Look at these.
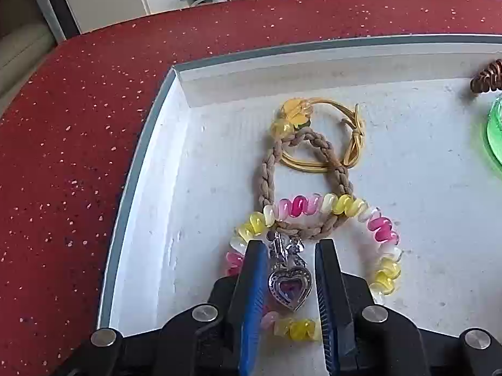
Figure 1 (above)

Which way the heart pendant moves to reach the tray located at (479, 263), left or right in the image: right.
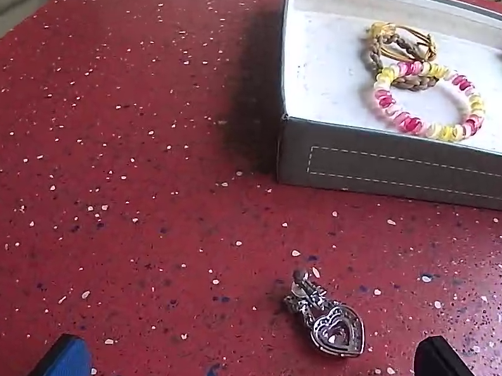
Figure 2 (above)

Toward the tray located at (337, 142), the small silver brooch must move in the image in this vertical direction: up.
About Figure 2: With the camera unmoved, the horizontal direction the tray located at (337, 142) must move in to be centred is left.
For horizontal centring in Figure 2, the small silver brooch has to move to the left.
